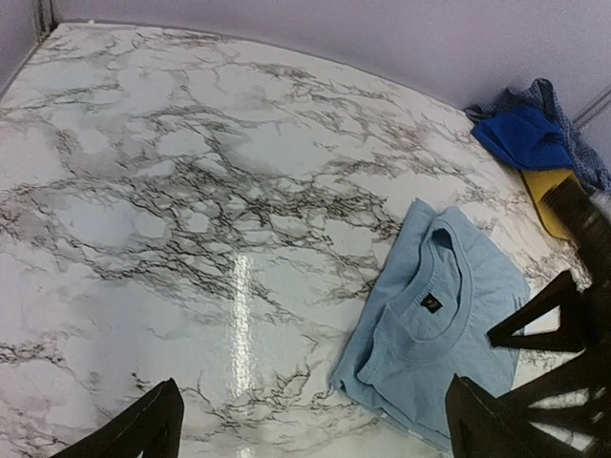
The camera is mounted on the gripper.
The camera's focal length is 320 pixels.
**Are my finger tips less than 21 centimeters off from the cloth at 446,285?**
no

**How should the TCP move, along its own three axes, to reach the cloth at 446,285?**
14.9 centimeters to the right / 10.4 centimeters down / 22.0 centimeters forward

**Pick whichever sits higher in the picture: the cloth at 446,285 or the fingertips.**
the cloth at 446,285

